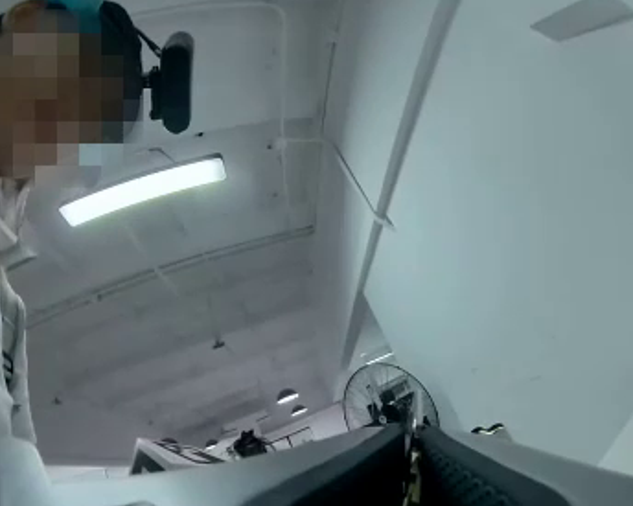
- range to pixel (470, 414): 1.26 metres.
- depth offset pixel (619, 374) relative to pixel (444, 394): -1.09 metres.
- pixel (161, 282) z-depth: 3.37 metres.
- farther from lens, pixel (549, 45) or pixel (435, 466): Pixel (549, 45).
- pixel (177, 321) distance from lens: 4.02 metres.
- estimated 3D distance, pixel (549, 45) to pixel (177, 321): 4.62 metres.
